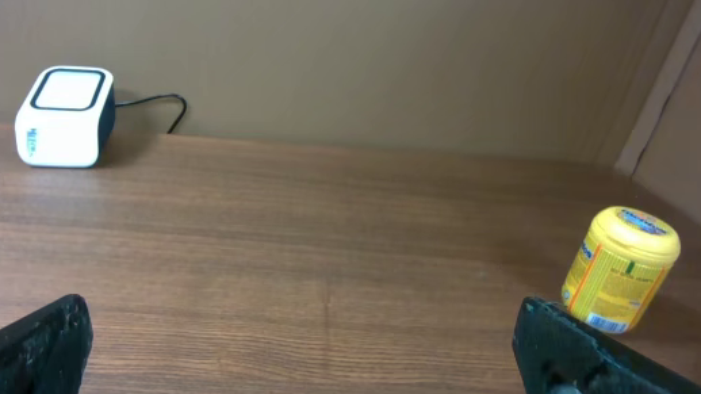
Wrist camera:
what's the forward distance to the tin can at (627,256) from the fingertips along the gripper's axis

approx. 18.9cm

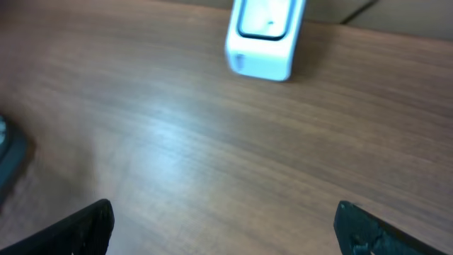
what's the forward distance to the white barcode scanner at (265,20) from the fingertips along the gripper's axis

approx. 25.9cm

